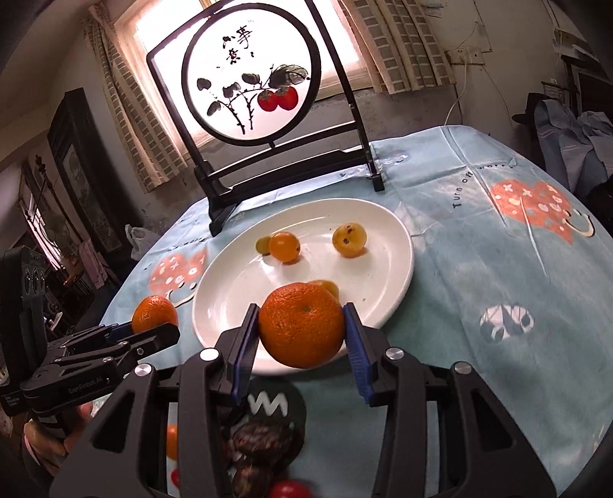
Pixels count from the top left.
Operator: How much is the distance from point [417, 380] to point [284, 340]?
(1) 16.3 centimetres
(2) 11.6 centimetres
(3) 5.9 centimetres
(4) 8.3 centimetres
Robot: (3)
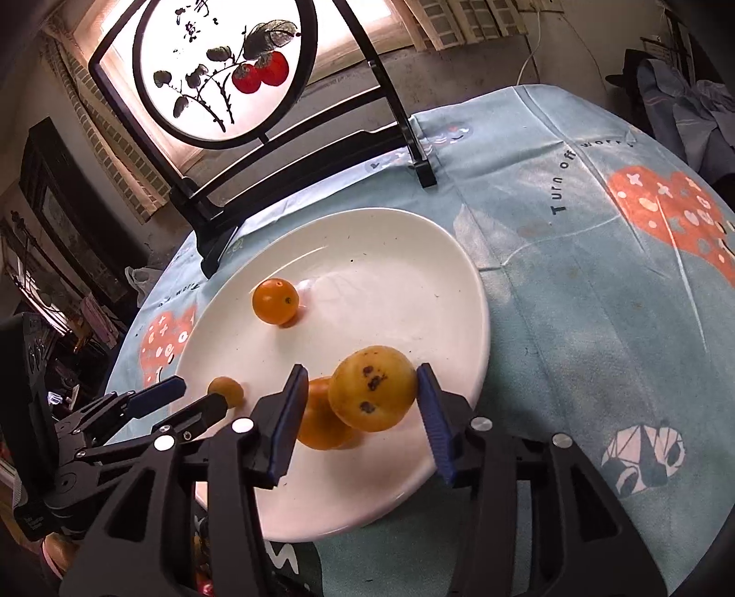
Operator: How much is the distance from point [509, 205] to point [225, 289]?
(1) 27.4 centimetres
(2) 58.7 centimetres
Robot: (1)
